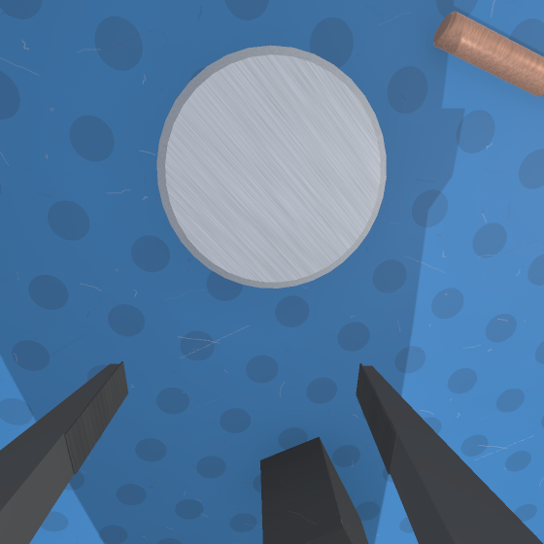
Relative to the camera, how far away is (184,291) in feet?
0.50

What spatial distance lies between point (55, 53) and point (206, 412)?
0.19 meters

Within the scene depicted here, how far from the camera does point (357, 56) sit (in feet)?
0.41

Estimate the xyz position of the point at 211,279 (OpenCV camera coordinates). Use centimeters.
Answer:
(-3.1, 0.4, 15.0)

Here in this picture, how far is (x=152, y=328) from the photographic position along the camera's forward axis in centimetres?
15.6

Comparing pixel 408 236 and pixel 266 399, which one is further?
pixel 266 399

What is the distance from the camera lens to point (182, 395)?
16.9 cm

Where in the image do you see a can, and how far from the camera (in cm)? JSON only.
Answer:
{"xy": [271, 166], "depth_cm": 10.3}

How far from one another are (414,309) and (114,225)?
16.2cm

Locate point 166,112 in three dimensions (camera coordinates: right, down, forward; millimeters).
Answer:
(-46, -69, 127)

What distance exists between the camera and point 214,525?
0.661ft

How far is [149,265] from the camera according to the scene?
14.6 centimetres

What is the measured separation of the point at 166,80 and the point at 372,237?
118 mm

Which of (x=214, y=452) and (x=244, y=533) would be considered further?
(x=244, y=533)

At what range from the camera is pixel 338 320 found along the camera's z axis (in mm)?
162

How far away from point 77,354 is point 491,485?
287 mm

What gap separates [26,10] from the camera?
11.3 centimetres

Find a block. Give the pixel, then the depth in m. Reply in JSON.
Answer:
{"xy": [306, 499], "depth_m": 0.154}

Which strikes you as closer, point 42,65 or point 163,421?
point 42,65
